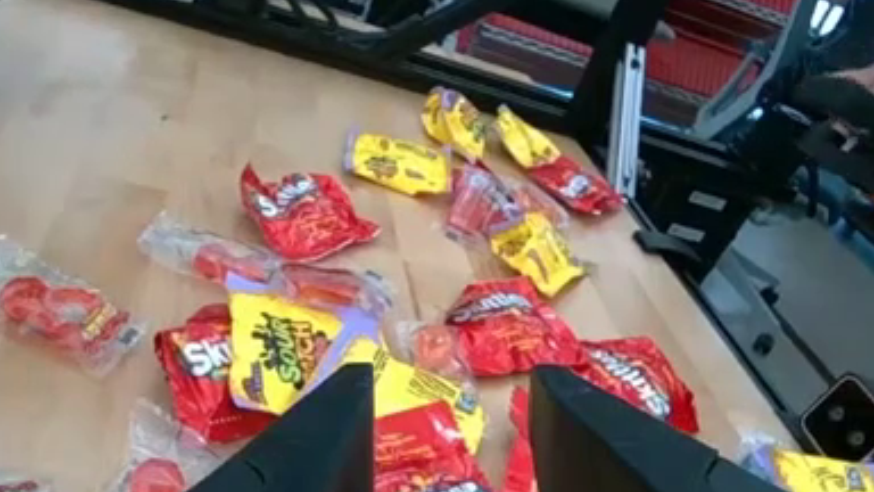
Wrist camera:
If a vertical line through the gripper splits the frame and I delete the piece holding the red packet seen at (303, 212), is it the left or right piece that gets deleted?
left
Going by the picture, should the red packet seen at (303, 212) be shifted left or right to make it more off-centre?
left
